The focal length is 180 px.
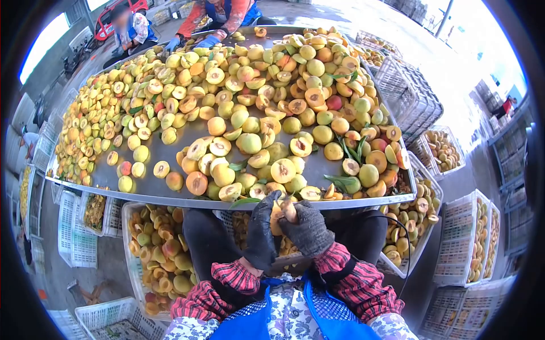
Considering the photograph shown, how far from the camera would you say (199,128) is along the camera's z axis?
607mm

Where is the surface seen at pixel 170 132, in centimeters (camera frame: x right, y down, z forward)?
(-35.2, -12.3, 52.8)

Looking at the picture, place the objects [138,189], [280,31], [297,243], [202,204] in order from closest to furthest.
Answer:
[297,243], [202,204], [138,189], [280,31]

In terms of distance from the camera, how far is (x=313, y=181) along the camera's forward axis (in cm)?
49.5

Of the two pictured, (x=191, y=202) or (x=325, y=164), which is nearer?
(x=191, y=202)

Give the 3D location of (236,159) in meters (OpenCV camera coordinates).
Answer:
(-0.110, -0.026, 0.540)

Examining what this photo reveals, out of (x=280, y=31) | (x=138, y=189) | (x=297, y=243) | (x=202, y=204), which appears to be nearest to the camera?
(x=297, y=243)

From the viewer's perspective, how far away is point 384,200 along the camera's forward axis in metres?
0.41

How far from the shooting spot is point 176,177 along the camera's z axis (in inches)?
18.37

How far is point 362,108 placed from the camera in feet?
1.72

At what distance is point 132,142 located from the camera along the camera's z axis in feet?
1.65

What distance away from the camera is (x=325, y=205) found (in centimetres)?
40.7

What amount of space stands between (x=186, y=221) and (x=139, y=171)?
0.947ft

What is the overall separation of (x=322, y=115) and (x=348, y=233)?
38.1 centimetres

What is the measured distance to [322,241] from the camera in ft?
0.92

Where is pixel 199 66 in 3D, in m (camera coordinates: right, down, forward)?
(-0.276, -0.384, 0.543)

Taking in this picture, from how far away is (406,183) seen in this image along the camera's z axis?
18.43 inches

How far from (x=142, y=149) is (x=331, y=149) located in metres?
0.65

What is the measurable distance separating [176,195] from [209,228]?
17.5cm

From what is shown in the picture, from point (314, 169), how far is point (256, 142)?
7.50 inches

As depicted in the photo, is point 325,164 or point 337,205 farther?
point 325,164

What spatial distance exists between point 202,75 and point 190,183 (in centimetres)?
42.8

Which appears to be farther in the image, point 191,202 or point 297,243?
point 191,202
